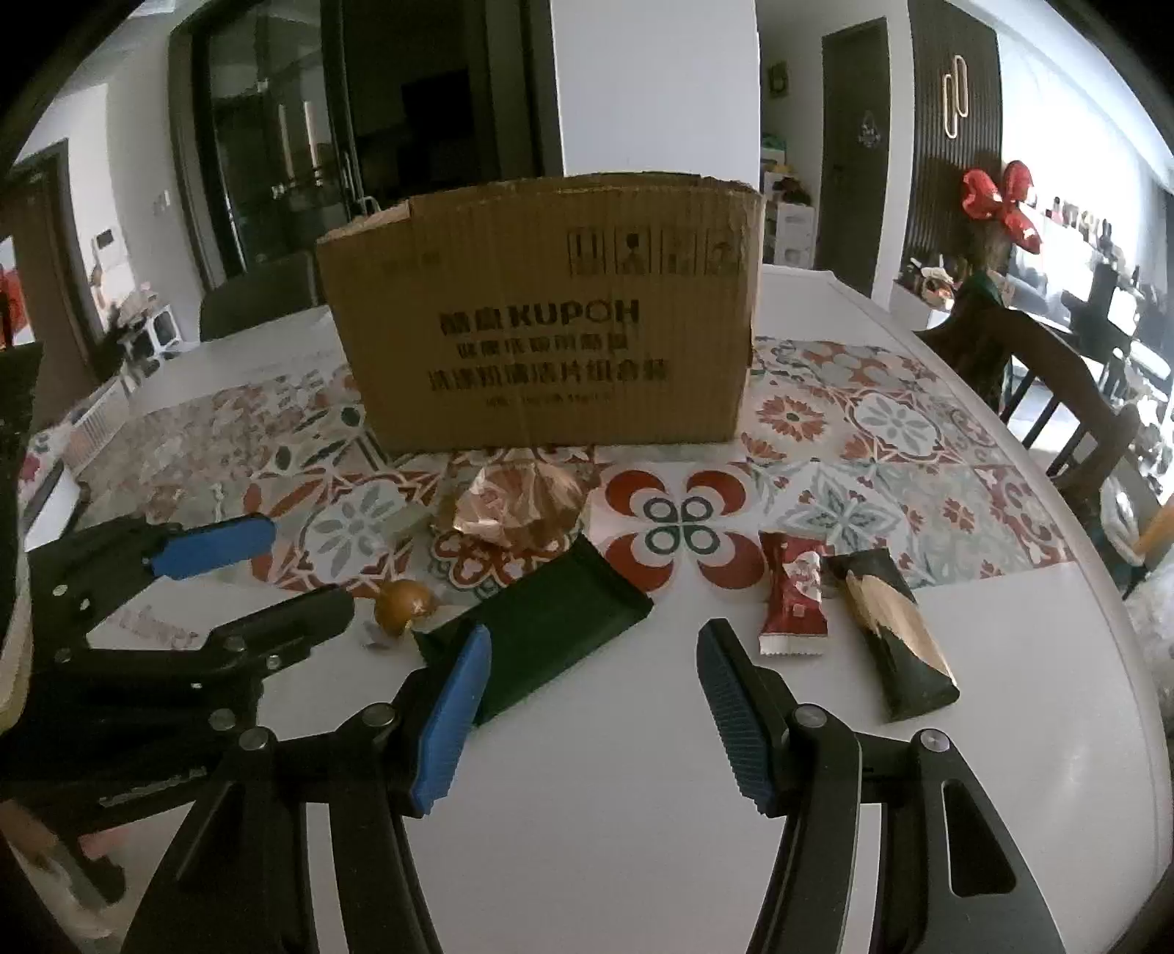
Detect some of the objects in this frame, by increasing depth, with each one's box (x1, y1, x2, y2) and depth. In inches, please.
1. dark green packet: [823, 548, 960, 720], 5.5 in
2. red candy packet: [759, 532, 828, 655], 6.4 in
3. dark green packet: [416, 535, 654, 725], 6.9 in
4. small orange ball: [374, 579, 437, 636], 7.1 in
5. crumpled copper wrapper: [440, 460, 599, 550], 8.0 in
6. cardboard box: [317, 174, 763, 452], 8.1 in
7. patterned table runner: [81, 338, 1073, 602], 10.3 in
8. brown wooden chair: [200, 251, 324, 341], 25.2 in

